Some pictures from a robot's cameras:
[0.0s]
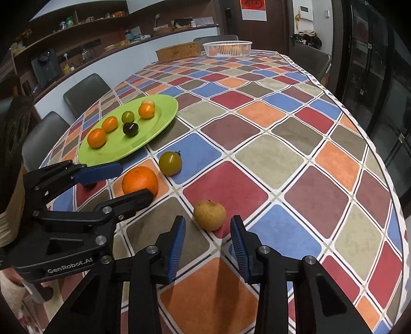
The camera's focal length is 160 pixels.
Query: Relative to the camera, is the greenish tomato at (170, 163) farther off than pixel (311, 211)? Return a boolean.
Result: True
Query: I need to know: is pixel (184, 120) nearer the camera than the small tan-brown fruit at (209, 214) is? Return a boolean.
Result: False
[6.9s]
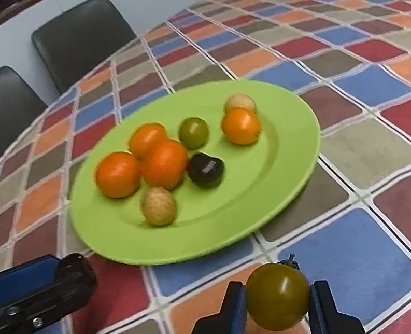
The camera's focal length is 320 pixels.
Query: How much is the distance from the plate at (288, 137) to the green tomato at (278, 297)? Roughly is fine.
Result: Roughly 157 mm.
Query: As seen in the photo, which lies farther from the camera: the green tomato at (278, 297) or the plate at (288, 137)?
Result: the plate
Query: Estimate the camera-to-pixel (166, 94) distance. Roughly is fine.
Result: Its depth is about 413 mm.
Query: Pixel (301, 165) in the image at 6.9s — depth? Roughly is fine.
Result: The camera is 212 mm from pixel (301, 165) in the image at 6.9s.
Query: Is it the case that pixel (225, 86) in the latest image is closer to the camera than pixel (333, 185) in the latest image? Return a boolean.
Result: False
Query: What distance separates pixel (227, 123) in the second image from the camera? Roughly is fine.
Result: About 263 mm.
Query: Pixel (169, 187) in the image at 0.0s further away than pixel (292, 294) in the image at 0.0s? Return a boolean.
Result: True
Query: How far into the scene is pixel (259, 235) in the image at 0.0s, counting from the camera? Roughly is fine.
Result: Estimated at 130 mm.
